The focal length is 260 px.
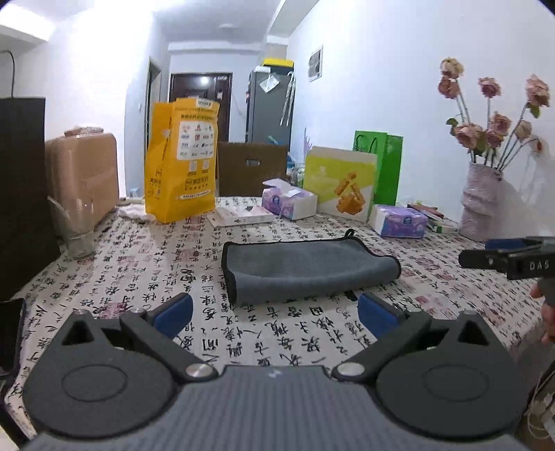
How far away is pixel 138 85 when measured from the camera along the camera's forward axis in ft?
8.405

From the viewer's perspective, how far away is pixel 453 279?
1.418 feet

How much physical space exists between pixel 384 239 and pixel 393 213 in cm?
7.0

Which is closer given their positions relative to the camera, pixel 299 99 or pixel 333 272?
pixel 333 272

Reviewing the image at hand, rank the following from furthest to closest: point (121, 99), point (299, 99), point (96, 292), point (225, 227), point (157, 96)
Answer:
1. point (157, 96)
2. point (299, 99)
3. point (121, 99)
4. point (225, 227)
5. point (96, 292)

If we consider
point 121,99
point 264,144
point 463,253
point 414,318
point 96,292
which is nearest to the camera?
point 414,318

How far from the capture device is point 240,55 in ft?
13.301

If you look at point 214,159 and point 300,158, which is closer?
point 214,159

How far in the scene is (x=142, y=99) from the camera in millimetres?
2795

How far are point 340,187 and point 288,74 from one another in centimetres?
293.0

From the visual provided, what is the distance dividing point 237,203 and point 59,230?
21.81 inches

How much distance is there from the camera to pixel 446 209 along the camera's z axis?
2.960 feet

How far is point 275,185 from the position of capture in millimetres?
715

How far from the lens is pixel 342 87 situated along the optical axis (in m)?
1.737

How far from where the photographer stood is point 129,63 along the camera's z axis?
82.72 inches

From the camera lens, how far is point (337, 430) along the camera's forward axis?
3.8 centimetres

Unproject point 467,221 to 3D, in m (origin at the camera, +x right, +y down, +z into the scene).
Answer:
(0.610, -0.033, 0.661)

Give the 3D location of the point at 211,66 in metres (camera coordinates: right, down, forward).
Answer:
(-1.223, -3.123, 4.065)

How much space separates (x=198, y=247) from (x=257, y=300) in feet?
0.691

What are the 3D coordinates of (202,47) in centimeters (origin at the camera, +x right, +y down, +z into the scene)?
(-133.6, -333.3, 368.5)

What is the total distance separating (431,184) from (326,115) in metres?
1.380

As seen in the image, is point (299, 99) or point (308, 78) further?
point (299, 99)

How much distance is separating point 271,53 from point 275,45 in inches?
5.64
